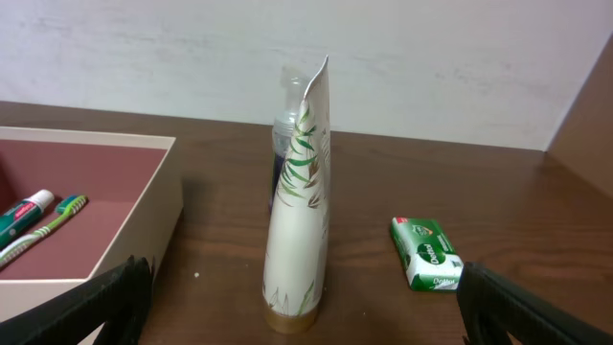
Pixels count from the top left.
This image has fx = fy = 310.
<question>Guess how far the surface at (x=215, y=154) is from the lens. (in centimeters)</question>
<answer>49.8 centimeters</answer>
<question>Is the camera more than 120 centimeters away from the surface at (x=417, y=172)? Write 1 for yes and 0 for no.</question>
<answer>0</answer>
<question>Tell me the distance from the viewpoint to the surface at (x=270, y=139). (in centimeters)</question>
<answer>56.8 centimeters</answer>
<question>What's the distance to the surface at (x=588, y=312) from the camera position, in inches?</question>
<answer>12.2 inches</answer>
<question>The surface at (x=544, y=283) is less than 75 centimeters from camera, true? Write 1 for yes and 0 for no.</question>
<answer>1</answer>
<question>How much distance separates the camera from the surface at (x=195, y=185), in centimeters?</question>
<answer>42.3 centimeters</answer>
